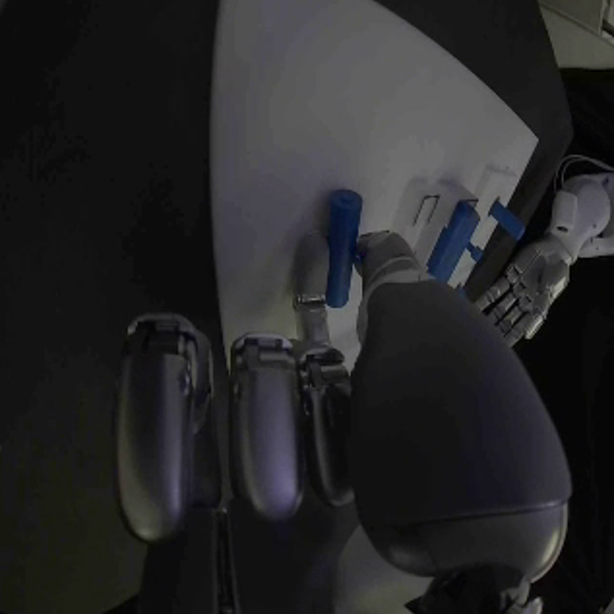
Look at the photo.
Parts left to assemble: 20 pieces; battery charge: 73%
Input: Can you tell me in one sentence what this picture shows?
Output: A robotic hand reaches over a white table and holds a blue piece, with more blue pieces and another robotic hand off to the right.
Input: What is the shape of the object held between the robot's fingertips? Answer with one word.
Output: Cylinder
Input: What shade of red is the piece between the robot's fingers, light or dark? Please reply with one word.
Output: Blue
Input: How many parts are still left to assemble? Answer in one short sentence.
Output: There are 20 pieces left to assemble.
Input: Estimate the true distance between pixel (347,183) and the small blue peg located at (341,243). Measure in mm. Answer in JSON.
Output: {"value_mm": 24}
